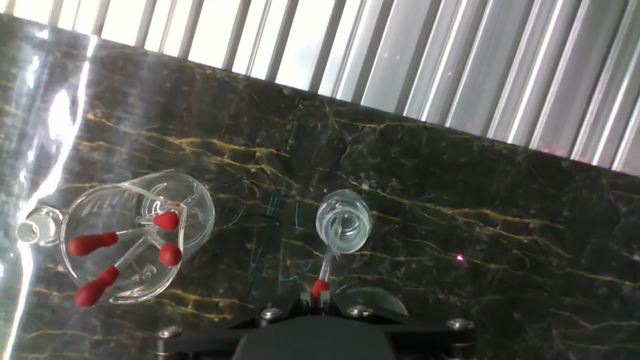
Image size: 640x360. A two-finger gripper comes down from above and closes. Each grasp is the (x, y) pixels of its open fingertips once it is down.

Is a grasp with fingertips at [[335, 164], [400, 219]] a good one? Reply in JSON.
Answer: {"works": false, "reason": "slips"}

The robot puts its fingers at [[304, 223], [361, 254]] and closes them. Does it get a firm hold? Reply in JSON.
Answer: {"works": true}

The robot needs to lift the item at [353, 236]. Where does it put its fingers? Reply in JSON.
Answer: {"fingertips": [[305, 226], [380, 214]]}

